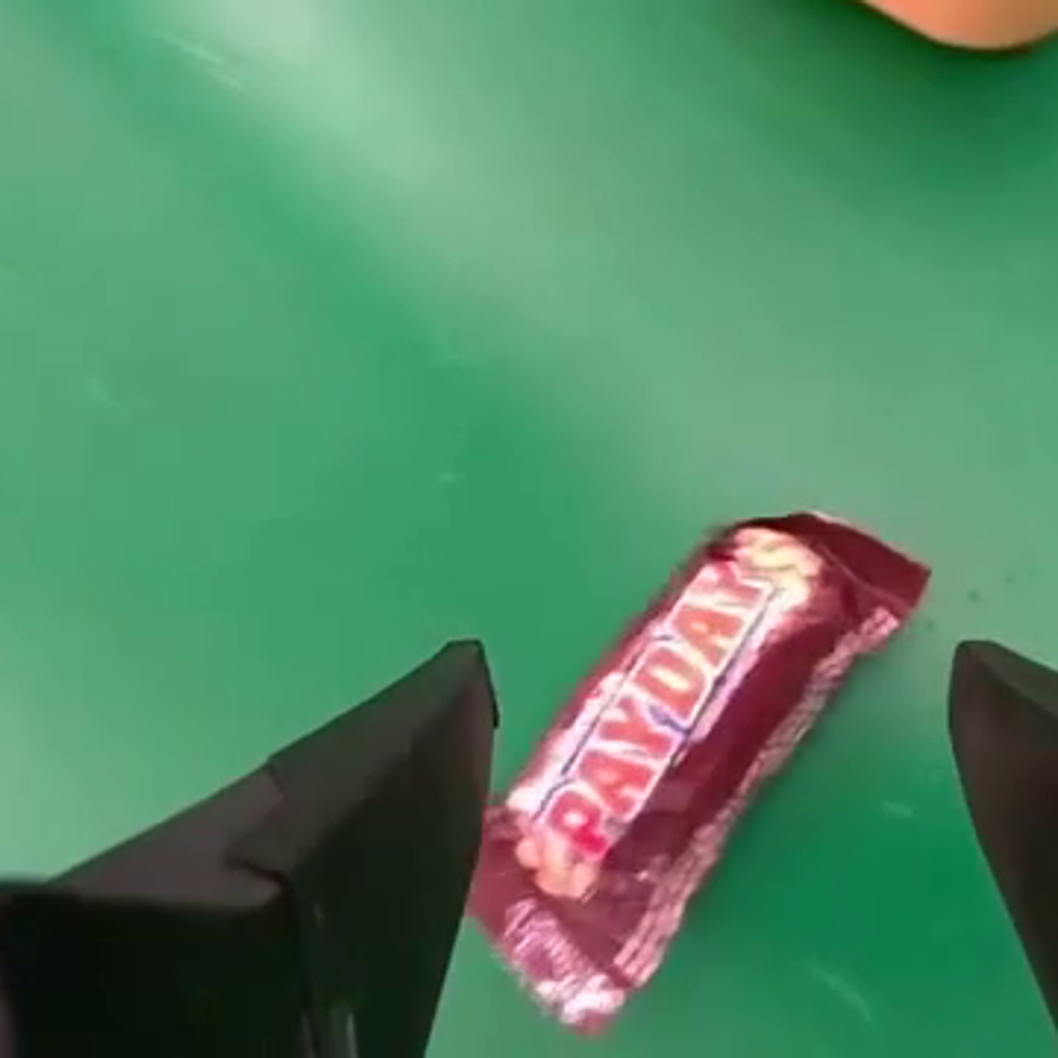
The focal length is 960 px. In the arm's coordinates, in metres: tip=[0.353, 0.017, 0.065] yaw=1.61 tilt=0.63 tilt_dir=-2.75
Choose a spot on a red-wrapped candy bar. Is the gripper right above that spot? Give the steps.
Red-wrapped candy bar: pixel (695, 706)
Where the gripper would land: (778, 707)
Offset right in the image: about -0.013 m
Offset up in the image: about 0.000 m
Image right, in the arm's axes = (cos(yaw), sin(yaw)) = (cos(1.61), sin(1.61)) = (-0.039, 0.999)
Image up, in the arm's axes = (-sin(yaw), cos(yaw)) = (-0.999, -0.039)
Move = offset right * image right + offset up * image up = -0.013 * (-0.039, 0.999) + 0.000 * (-0.999, -0.039) = (0.001, -0.013) m
New position = tip + move = (0.353, 0.017) + (0.001, -0.013) = (0.354, 0.004) m
Length of the move = sqrt(0.001^2 + (-0.013)^2) = 0.013 m
Lined up (within 0.02 m)? 0.013 < 0.02, so yes
